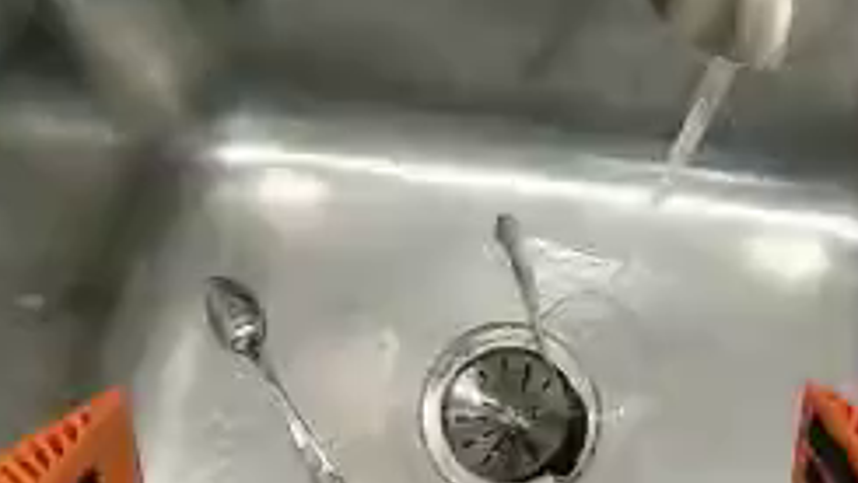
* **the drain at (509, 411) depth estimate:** 0.531 m
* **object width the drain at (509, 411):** 0.111 m
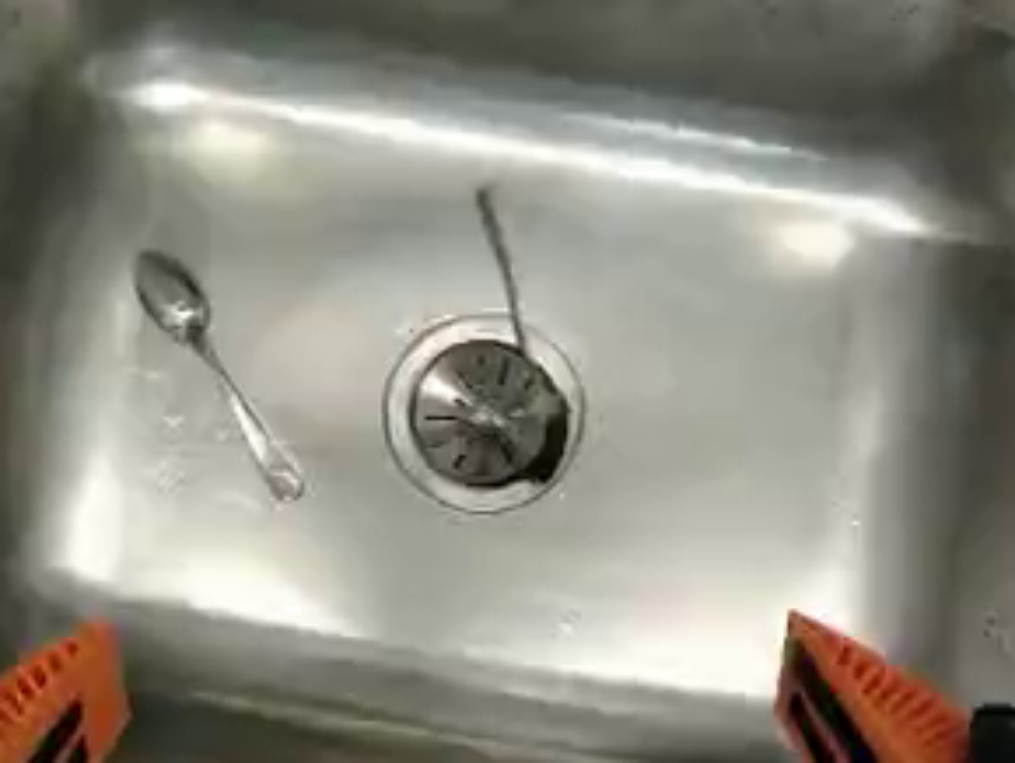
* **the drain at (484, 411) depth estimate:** 0.482 m
